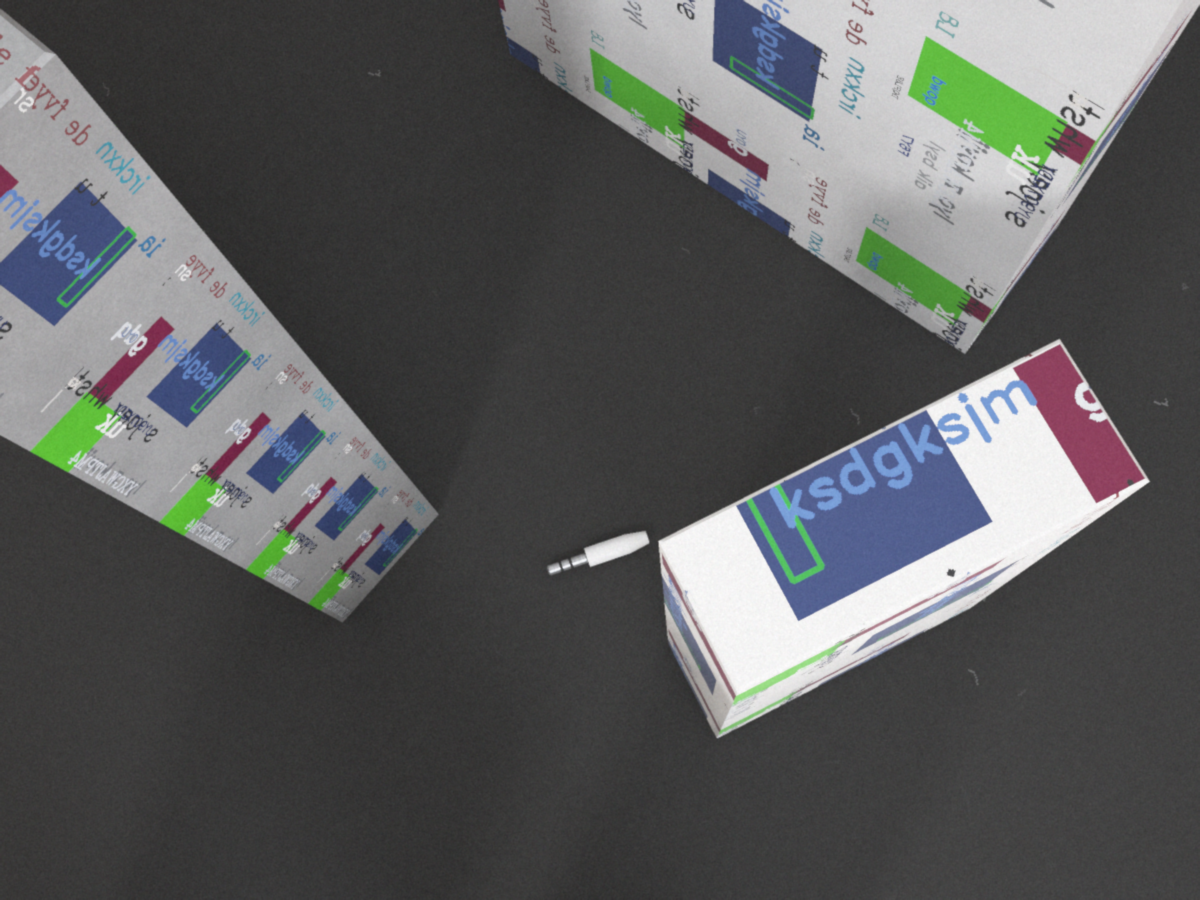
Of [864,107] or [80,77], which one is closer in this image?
[864,107]

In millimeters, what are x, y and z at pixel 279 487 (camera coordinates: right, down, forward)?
(-81, 9, 343)

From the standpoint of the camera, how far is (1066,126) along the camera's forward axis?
0.326m

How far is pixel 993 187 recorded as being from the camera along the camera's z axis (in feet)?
1.215

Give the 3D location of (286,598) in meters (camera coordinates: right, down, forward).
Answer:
(-0.107, 0.051, 0.467)

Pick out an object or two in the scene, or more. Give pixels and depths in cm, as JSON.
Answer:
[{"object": "box", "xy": [888, 535], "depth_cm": 27.8}]

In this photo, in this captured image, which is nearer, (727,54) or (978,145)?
(978,145)

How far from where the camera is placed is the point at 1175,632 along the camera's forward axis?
447 millimetres

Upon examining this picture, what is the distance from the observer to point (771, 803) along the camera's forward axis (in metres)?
0.441

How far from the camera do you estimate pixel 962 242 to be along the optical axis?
408mm

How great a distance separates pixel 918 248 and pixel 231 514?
0.228m

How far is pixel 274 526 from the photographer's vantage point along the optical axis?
357 mm

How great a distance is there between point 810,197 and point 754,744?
0.591 feet

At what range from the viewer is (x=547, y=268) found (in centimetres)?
49.2

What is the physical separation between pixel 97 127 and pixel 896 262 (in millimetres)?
302

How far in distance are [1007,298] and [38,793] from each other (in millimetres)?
371

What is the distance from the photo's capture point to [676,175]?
499mm

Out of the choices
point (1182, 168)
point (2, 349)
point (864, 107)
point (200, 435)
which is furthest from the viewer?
point (1182, 168)
